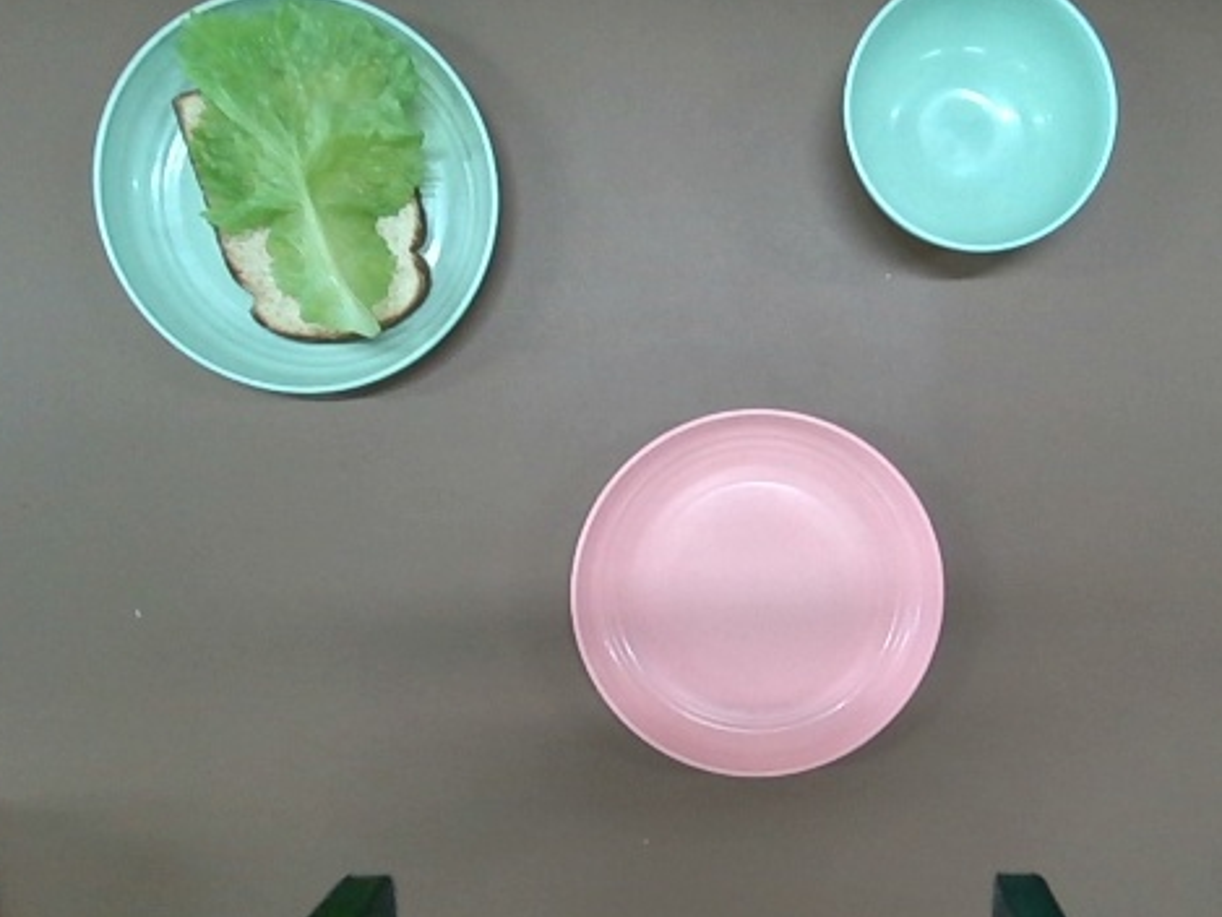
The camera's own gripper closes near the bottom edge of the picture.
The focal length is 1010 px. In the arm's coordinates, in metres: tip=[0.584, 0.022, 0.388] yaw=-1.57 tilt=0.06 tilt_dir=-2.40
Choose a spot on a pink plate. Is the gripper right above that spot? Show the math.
Pink plate: pixel (756, 564)
Going straight down, the gripper lands at: (715, 537)
Offset right in the image ≈ 0.023 m
Offset up in the image ≈ -0.015 m
Image right, in the arm's axes = (cos(yaw), sin(yaw)) = (cos(-1.57), sin(-1.57)) = (0.001, -1.000)
Image up, in the arm's axes = (-sin(yaw), cos(yaw)) = (1.000, 0.001)
Move = offset right × image right + offset up × image up = 0.023 × (0.001, -1.000) + (-0.015) × (1.000, 0.001) = (-0.015, -0.023) m
New position = tip + move = (0.584, 0.022) + (-0.015, -0.023) = (0.569, -0.001) m
Distance to move = √((-0.015)² + (-0.023)²) = 0.027 m
Lined up (within 0.02 m)? 0.027 ≥ 0.02, so no
